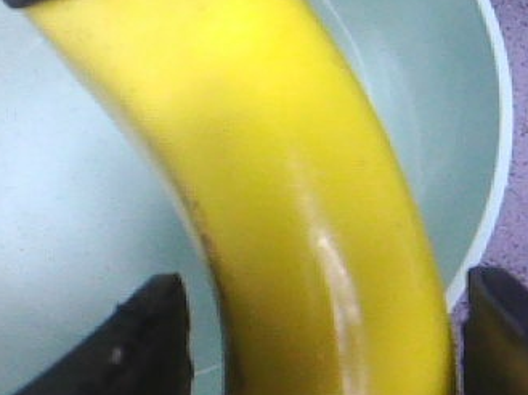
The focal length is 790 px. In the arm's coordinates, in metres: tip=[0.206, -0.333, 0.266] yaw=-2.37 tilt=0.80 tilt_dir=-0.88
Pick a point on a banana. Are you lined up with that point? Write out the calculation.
Banana: at (292, 270)
Where the gripper would land, going straight down: (324, 365)
Gap right in the picture ≈ -0.007 m
Gap up in the picture ≈ 0.007 m
Picture right, in the arm's axes = (cos(yaw), sin(yaw)) = (cos(-2.37), sin(-2.37)) = (-0.717, -0.697)
Picture up, in the arm's axes = (-sin(yaw), cos(yaw)) = (0.697, -0.717)
Move = gap right × picture right + gap up × picture up = -0.007 × (-0.717, -0.697) + 0.007 × (0.697, -0.717) = (0.010, 0.000) m
New position = tip + move = (0.206, -0.333) + (0.010, 0.000) = (0.216, -0.333) m
Length of the move = √(0.010² + 0.000²) = 0.010 m
Lined up (within 0.02 m)? 0.010 < 0.02, so yes
